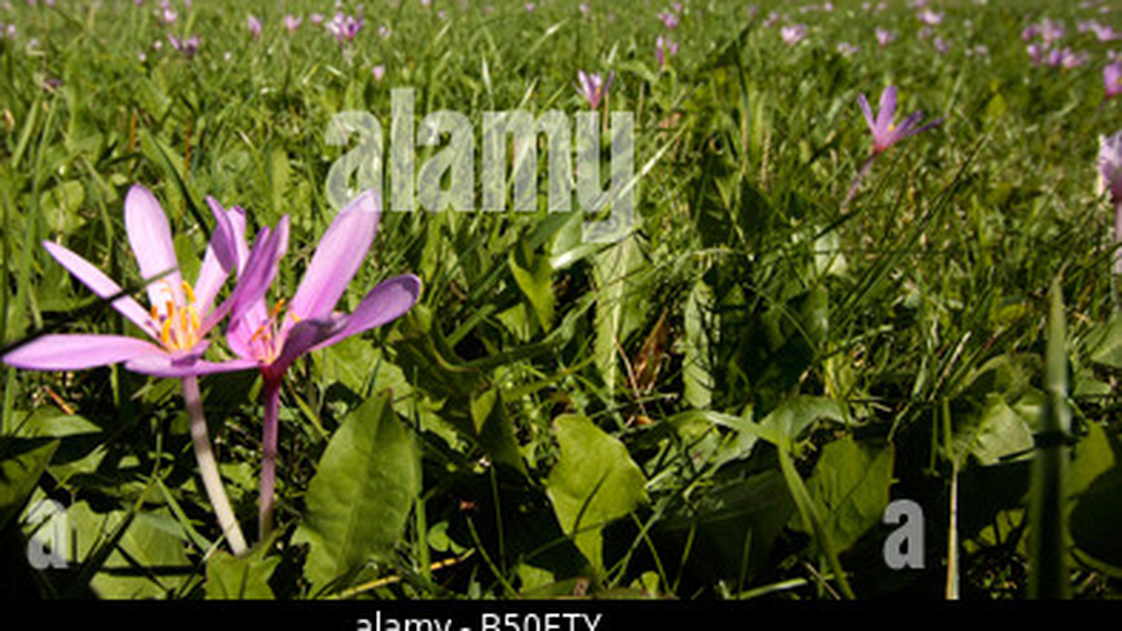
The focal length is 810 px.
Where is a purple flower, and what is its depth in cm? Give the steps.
Position in the image: (298, 315)
Endpoints: (261, 532), (375, 195)
Apparent span = √((375 − 261)² + (532 − 195)²) = 356 px
Physical span ≈ 8.5 cm
Depth = focal length × physical span ÷ apparent span = 810 × 8.5 ÷ 356 = 19.3 cm
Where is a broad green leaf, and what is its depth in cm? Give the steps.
Position in the image: (358, 495)
Endpoints: (321, 589), (389, 401)
Apparent span = √((389 − 321)² + (589 − 401)²) = 200 px
Physical span ≈ 5.4 cm
Depth = focal length × physical span ÷ apparent span = 810 × 5.4 ÷ 200 = 21.9 cm
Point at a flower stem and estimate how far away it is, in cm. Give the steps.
Position in the image: (209, 466)
Endpoints: (184, 378), (235, 552)
Apparent span = √((235 − 184)² + (552 − 378)²) = 181 px
Physical span ≈ 4.4 cm
Depth = focal length × physical span ÷ apparent span = 810 × 4.4 ÷ 181 = 19.7 cm
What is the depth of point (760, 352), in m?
0.305
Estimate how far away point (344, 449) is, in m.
0.218
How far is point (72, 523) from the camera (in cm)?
23.1
